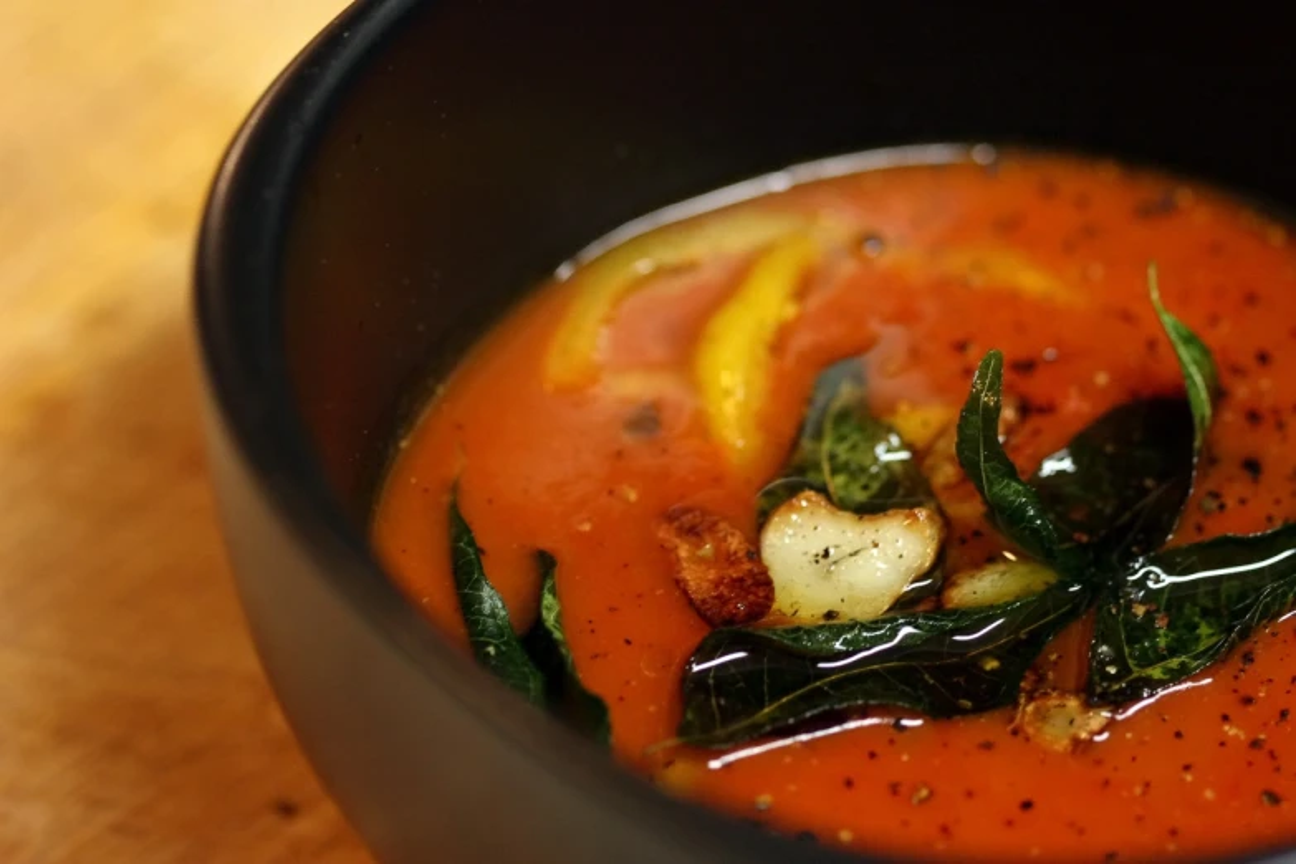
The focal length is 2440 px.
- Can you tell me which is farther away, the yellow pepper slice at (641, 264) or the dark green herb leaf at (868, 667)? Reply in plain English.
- The yellow pepper slice, by depth.
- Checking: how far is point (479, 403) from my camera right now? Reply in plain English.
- It's about 23.7 cm away.
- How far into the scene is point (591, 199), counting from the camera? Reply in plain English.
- About 25.2 cm from the camera.
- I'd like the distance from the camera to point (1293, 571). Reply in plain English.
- I'd estimate 21.1 cm.
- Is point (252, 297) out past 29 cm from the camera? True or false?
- False
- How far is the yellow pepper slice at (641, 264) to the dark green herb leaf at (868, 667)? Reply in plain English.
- That's roughly 7.0 cm.
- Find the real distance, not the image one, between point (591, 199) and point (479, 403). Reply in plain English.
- roughly 2.8 cm
